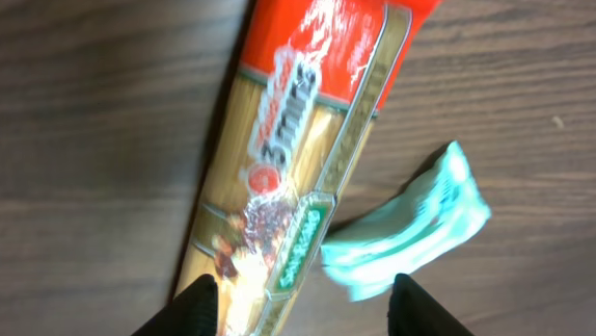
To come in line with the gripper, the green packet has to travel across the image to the left.
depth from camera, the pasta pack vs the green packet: closer
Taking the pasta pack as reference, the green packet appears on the right side in the photo.
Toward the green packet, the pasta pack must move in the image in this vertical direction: down.
